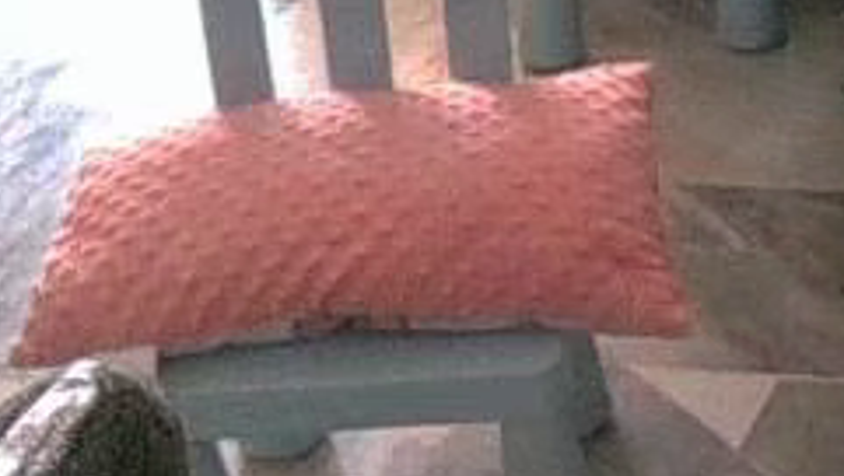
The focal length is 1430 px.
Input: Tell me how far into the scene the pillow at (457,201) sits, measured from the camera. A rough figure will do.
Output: Looks like 90 cm.
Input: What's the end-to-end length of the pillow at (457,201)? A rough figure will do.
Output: around 40 cm
